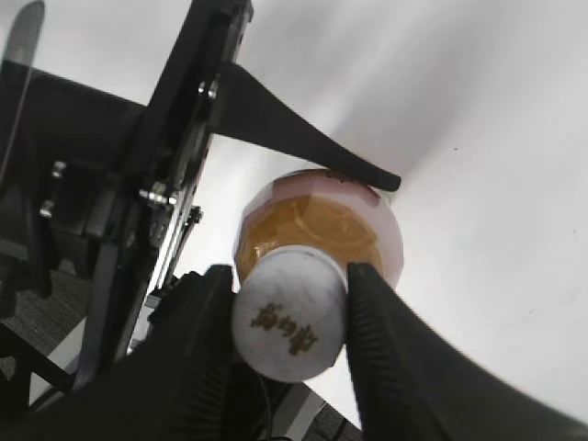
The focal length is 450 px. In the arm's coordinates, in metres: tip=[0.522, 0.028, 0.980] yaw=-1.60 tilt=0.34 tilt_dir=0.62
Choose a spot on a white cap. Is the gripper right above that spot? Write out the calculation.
White cap: pixel (289, 317)
Where the gripper would land: (291, 298)
Error right in the image ≈ 0.002 m
Error up in the image ≈ -0.001 m
Image right, in the arm's axes = (cos(yaw), sin(yaw)) = (cos(-1.60), sin(-1.60)) = (-0.029, -1.000)
Image up, in the arm's axes = (-sin(yaw), cos(yaw)) = (1.000, -0.029)
Move = error right * image right + error up * image up = 0.002 * (-0.029, -1.000) + (-0.001) * (1.000, -0.029) = (-0.001, -0.002) m
Target = tip + move = (0.522, 0.028) + (-0.001, -0.002) = (0.521, 0.026) m
Length of the move = sqrt((-0.001)^2 + (-0.002)^2) = 0.002 m
Lined up (within 0.02 m)? 0.002 < 0.02, so yes
